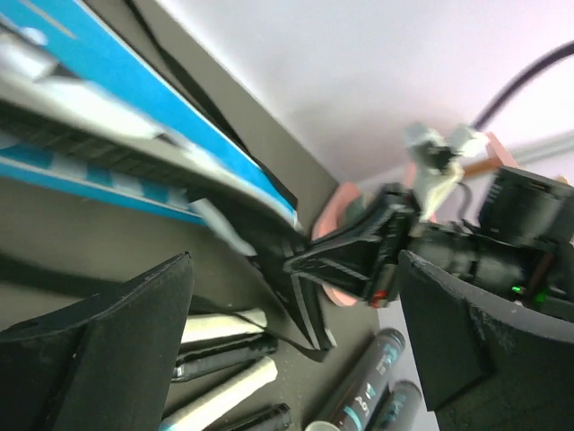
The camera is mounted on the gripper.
Operator: Distance between the black bag located at (x=270, y=256) and point (x=443, y=119) please
Measure in millimetres.
Robot: 612 millimetres
Operator: Depth reading at the black bag located at (x=270, y=256) in millimetres?
Robot: 353 millimetres
Operator: Tell me the distance from the viewpoint to point (x=333, y=144). Measure in millimetres.
Robot: 828 millimetres
